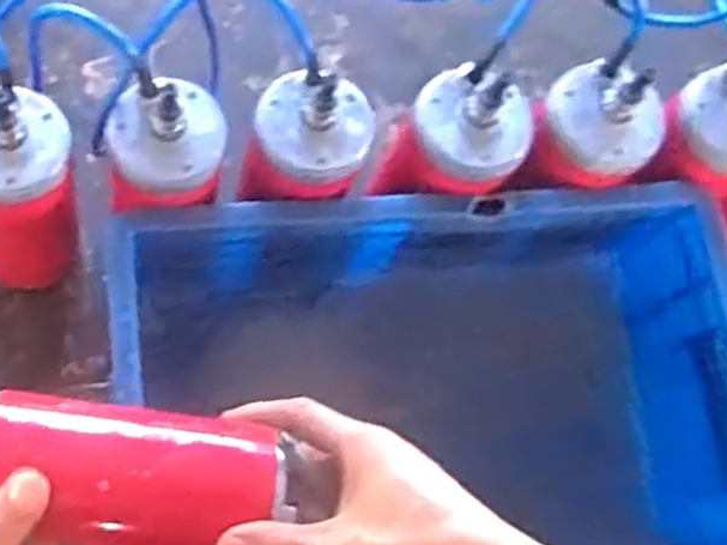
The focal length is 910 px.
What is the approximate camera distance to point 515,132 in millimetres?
609

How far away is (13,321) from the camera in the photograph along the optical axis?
64.4 cm

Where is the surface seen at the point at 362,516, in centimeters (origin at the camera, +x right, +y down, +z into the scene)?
(-0.2, 11.6, 43.1)

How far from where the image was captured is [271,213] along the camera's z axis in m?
0.592

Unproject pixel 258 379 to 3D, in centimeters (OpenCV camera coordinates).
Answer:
(-8.4, 8.3, 69.9)

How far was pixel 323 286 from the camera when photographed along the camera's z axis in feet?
2.287

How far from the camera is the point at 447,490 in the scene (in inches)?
17.47

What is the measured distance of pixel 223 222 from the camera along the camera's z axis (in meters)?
0.586

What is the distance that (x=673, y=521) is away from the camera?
2.156 ft

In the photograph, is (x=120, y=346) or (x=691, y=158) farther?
(x=691, y=158)

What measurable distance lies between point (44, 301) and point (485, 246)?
1.082ft

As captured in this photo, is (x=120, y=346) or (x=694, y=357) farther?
(x=694, y=357)

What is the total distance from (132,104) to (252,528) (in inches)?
10.81

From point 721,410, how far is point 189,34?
1.568ft

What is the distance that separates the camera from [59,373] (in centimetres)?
64.8

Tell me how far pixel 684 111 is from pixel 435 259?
0.599ft

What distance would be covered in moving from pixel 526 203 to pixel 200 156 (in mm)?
214

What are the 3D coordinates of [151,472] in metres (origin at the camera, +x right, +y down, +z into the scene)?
(-0.107, 0.100, 0.438)

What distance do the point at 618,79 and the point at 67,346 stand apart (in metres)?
0.413

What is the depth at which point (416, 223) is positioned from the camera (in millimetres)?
616
